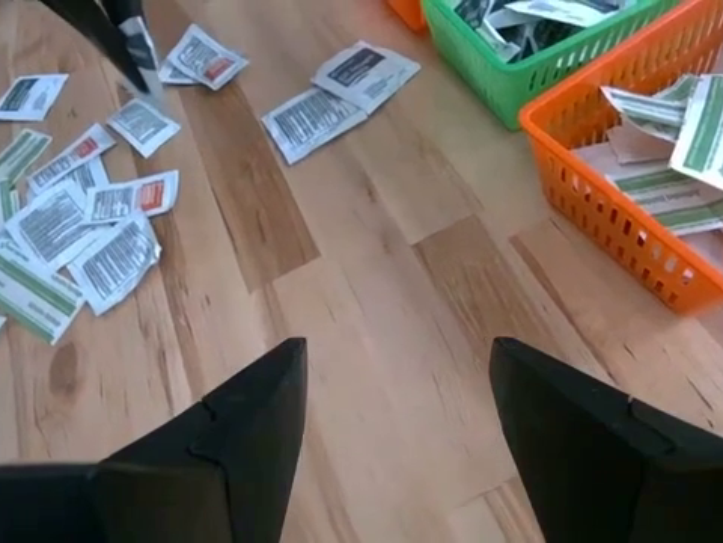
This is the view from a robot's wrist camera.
From the camera's spot, on which side of the white printed packet near (315, 115) should I tell someone to look for the green-and-white strip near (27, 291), left or right?
Answer:
left
If the box drawn around the white printed packet near (315, 115) is expanded until it covers the green-and-white strip too, which vertical edge of the box stays where it was, the right or left one?
Answer:
right
With columns numbered from the left edge, is the column shift that would bring the green basket near (506, 83) to the centre negative or positive?
Answer:
negative
